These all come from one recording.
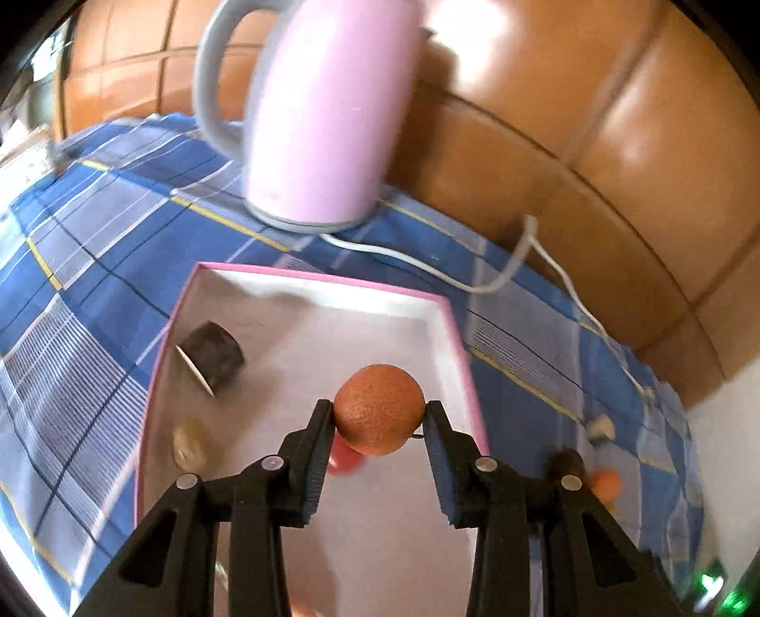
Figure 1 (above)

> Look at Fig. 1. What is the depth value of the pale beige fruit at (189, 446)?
4.5 inches.
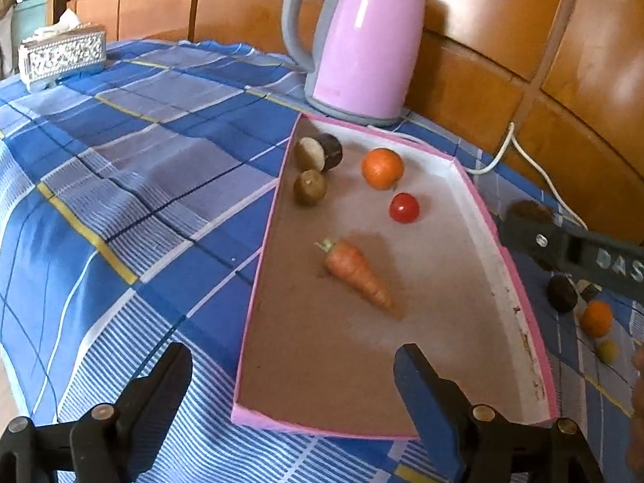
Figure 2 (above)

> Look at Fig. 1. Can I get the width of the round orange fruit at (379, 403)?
1.3 inches.
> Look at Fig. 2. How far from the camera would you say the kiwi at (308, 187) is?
9.4 inches.
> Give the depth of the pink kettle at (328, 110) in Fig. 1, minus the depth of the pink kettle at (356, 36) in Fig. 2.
-5.8 inches.
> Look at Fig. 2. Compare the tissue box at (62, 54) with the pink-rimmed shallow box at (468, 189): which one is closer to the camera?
The pink-rimmed shallow box.
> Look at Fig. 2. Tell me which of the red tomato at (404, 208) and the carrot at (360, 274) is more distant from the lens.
The red tomato.
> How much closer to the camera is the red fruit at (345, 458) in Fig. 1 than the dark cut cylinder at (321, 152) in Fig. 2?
4.7 inches.
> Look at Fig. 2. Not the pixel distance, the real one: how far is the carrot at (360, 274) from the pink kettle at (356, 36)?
12.4 inches.
